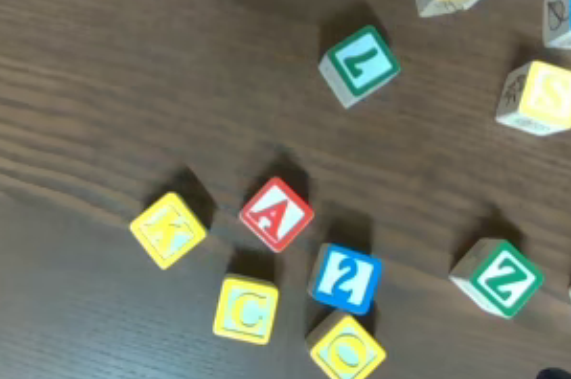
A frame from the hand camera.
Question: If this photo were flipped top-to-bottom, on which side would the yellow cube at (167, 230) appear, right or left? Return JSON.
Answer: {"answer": "left"}

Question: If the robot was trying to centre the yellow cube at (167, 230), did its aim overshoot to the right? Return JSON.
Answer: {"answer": "yes"}

